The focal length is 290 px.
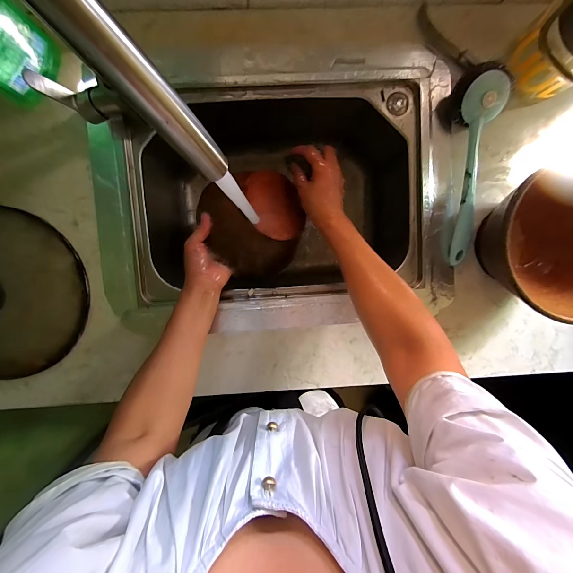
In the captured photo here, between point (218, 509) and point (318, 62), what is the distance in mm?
549

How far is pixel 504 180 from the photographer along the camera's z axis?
0.456 metres

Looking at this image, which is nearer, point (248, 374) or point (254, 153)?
point (248, 374)

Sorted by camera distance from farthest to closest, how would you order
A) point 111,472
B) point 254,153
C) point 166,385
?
1. point 254,153
2. point 166,385
3. point 111,472

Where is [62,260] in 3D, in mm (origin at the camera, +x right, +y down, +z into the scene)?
(-335, -39, 436)

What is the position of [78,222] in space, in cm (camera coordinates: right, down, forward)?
(-31.3, -9.6, 43.7)

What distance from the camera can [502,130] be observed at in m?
0.456

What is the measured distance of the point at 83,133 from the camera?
0.432m

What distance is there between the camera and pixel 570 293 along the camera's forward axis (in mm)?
418

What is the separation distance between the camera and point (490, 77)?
39.0 centimetres

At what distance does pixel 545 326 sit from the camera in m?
0.484

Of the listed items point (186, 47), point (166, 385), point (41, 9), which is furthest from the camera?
point (186, 47)

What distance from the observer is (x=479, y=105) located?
407mm

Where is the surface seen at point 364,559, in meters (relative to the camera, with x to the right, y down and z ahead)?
(0.048, 0.168, 0.179)

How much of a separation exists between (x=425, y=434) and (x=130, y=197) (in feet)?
1.579

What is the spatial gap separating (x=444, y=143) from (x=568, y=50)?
15.6 centimetres

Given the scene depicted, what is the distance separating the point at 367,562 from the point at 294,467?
0.084 m

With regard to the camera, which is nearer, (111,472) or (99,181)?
(111,472)

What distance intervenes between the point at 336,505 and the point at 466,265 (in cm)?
40.6

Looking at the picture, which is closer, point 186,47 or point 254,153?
point 186,47

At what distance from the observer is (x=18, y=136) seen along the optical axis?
1.399 feet

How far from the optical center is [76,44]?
0.128m

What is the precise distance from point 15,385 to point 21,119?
400 millimetres
